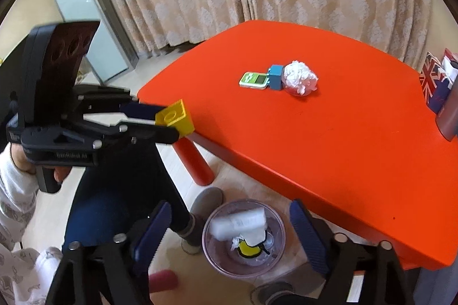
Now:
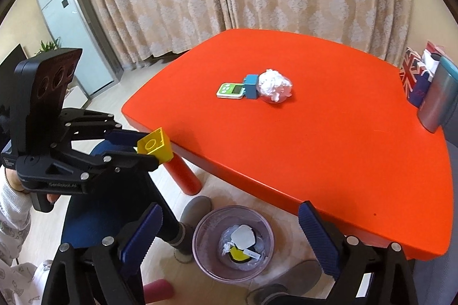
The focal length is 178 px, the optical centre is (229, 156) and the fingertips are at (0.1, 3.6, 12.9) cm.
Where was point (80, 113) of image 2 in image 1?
[94, 88]
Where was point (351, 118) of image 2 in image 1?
[373, 118]
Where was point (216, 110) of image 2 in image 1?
[238, 99]
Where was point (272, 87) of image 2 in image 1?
[299, 79]
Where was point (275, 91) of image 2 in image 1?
[302, 84]
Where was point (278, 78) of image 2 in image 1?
[305, 71]
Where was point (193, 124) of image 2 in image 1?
[212, 110]
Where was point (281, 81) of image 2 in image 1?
[308, 73]
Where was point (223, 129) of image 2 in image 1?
[245, 119]
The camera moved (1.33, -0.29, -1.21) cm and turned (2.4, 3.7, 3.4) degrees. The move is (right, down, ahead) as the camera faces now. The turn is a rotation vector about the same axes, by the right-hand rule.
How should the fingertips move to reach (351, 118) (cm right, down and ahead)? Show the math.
In image 1: (373, 118)
Lens distortion: too large to triangulate
Depth by eye ≈ 23.1 cm
Right of the camera ≈ 19.7 cm
Down from the camera ≈ -6.1 cm
Offset = (right, down, depth) − fingertips = (19.7, -6.1, 23.1) − (0.1, 3.6, 12.9) = (19.6, -9.7, 10.2) cm
Is that point where the fingertips would close? no
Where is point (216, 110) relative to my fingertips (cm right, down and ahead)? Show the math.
In image 1: (238, 99)
Lens distortion: small
With the camera's turn undone = (238, 99) rotated by (-2.4, -3.7, -3.4) degrees = (223, 107)
Shift in x = 223 − 216 = 7 px, too small to triangulate
Depth by eye ≈ 28.6 cm
Right of the camera ≈ -2.0 cm
Down from the camera ≈ -7.6 cm
Offset = (right, down, depth) − fingertips = (-2.0, -7.6, 28.6) − (0.1, 3.6, 12.9) = (-2.1, -11.2, 15.7) cm
Is that point where the fingertips would close? no
